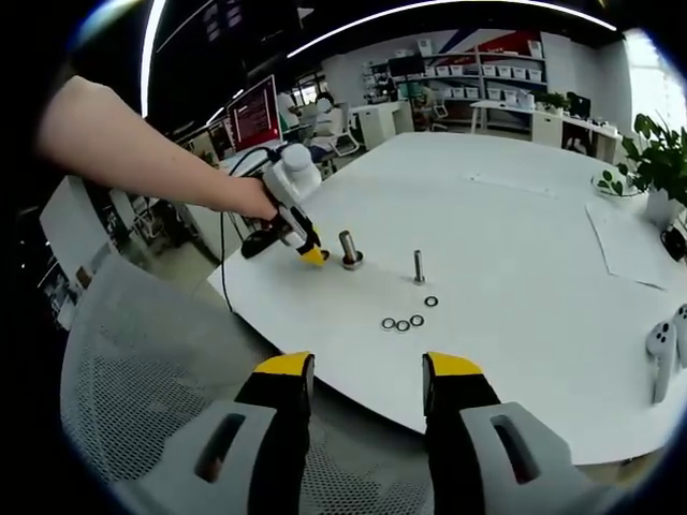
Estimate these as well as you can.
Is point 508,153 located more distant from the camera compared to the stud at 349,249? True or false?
true
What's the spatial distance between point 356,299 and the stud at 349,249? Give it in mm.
around 84 millimetres
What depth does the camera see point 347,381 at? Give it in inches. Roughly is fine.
around 10 inches
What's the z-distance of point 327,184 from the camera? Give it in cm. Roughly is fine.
around 74 centimetres
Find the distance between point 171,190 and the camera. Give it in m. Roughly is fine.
around 0.20 metres
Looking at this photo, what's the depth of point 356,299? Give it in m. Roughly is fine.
around 0.34 metres
